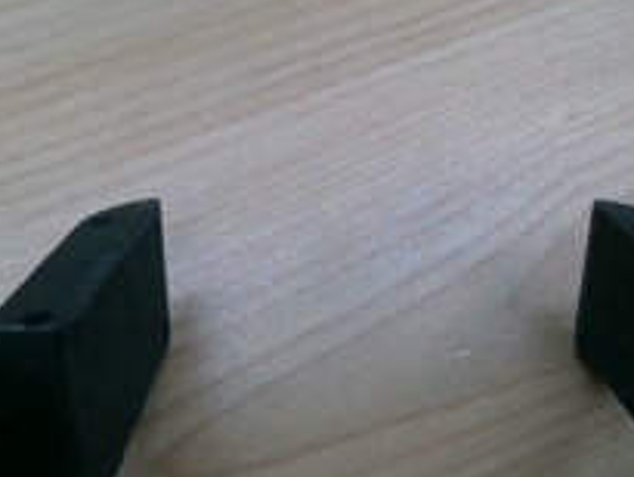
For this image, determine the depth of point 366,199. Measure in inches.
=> 4.7
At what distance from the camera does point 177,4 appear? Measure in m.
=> 0.140
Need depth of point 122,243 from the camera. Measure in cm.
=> 7.9
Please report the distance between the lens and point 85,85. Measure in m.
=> 0.130
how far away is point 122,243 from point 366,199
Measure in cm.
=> 5.2
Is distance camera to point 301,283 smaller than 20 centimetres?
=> yes
